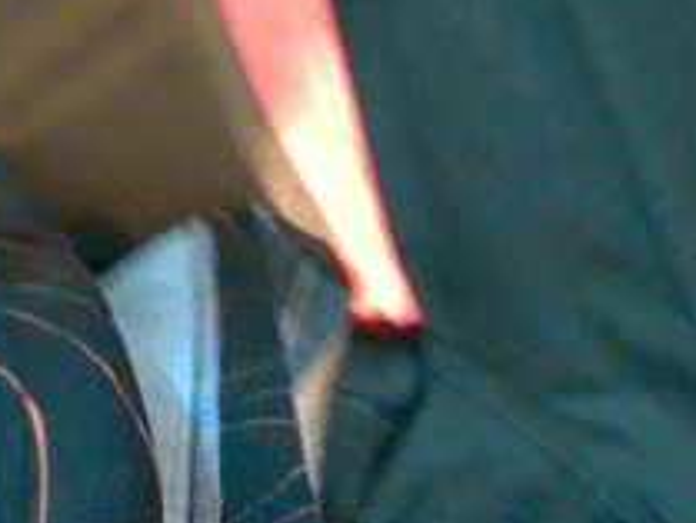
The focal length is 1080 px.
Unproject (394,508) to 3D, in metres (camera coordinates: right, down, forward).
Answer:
(0.013, 0.074, 0.332)

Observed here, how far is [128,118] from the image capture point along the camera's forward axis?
0.334 meters

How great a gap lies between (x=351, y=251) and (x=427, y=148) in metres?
0.038

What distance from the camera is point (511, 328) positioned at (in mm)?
332

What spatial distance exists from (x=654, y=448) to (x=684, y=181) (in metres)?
0.076

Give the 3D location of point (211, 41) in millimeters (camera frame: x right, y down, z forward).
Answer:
(-43, -68, 335)

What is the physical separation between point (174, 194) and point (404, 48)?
8.1 cm

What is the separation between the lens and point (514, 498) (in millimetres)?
329

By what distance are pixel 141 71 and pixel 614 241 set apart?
5.82 inches

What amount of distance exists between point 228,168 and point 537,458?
0.125m

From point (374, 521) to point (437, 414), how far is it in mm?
38

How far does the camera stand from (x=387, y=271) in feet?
1.110

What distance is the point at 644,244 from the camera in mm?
334

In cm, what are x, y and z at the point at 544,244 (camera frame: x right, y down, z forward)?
(5.4, -0.4, 33.3)

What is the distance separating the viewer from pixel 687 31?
32.8 centimetres

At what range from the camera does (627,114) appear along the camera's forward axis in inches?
12.96

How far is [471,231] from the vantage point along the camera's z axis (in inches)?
13.11

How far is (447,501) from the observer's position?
33.0 cm
